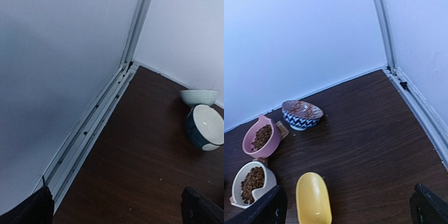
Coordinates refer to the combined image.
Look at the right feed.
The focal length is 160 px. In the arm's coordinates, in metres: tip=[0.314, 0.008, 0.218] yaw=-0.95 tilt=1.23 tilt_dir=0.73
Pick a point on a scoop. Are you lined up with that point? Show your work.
Scoop: at (313, 198)
Where the gripper would land if lowered straight down: (382, 220)
Gap right in the image ≈ -0.115 m
Gap up in the image ≈ 0.043 m
Image right, in the arm's axes = (cos(yaw), sin(yaw)) = (cos(-0.95), sin(-0.95)) = (0.582, -0.813)
Image up, in the arm's axes = (-sin(yaw), cos(yaw)) = (0.813, 0.582)
Move = gap right × image right + gap up × image up = -0.115 × (0.582, -0.813) + 0.043 × (0.813, 0.582) = (-0.032, 0.119) m
New position = tip + move = (0.314, 0.008) + (-0.032, 0.119) = (0.282, 0.127) m
Distance to move = √((-0.032)² + 0.119²) = 0.123 m
Lined up (within 0.02 m)? 0.123 ≥ 0.02, so no
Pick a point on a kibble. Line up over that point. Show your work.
Kibble: at (261, 137)
Where the gripper would land if lowered straight down: (382, 220)
Gap right in the image ≈ -0.315 m
Gap up in the image ≈ 0.221 m
Image right, in the arm's axes = (cos(yaw), sin(yaw)) = (cos(-0.95), sin(-0.95)) = (0.582, -0.813)
Image up, in the arm's axes = (-sin(yaw), cos(yaw)) = (0.813, 0.582)
Move = gap right × image right + gap up × image up = -0.315 × (0.582, -0.813) + 0.221 × (0.813, 0.582) = (-0.004, 0.385) m
New position = tip + move = (0.314, 0.008) + (-0.004, 0.385) = (0.310, 0.393) m
Distance to move = √((-0.004)² + 0.385²) = 0.385 m
Lined up already (within 0.02 m)? 0.385 ≥ 0.02, so no
